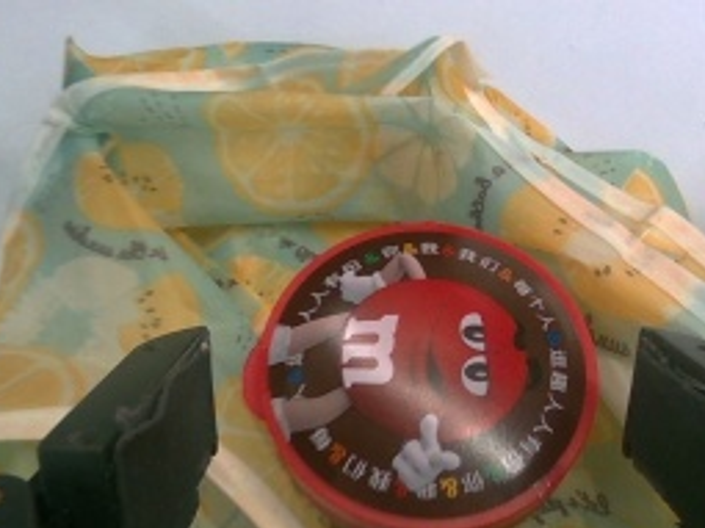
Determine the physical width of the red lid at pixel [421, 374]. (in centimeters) 6.4 centimeters
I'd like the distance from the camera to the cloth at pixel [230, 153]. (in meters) 0.185 meters
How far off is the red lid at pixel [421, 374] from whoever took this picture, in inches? 4.3 inches
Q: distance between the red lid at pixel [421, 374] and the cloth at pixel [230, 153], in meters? 0.111 meters
